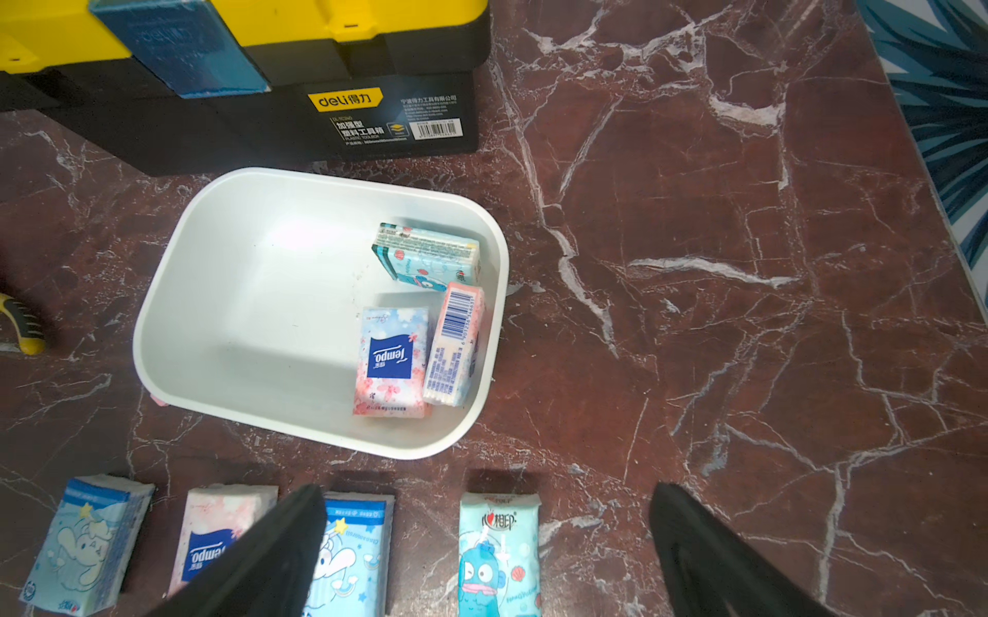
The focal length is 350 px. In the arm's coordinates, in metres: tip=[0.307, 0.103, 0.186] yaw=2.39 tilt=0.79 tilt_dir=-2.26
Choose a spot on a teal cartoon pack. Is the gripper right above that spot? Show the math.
Teal cartoon pack: at (77, 573)
Where the gripper would land: (502, 455)
Gap right in the picture ~ -0.288 m
Gap up in the picture ~ -0.069 m
Picture right, in the arm's axes = (cos(yaw), sin(yaw)) = (cos(2.39), sin(2.39)) = (-0.731, 0.683)
Picture up, in the arm's axes = (-sin(yaw), cos(yaw)) = (-0.683, -0.731)
Move = gap right * picture right + gap up * picture up = -0.288 * (-0.731, 0.683) + (-0.069) * (-0.683, -0.731) = (0.258, -0.146) m
New position = tip + move = (0.307, 0.103) + (0.258, -0.146) = (0.565, -0.043) m
Distance to move = sqrt(0.258**2 + (-0.146)**2) = 0.296 m
Lined up (within 0.02 m)? 0.296 >= 0.02, so no
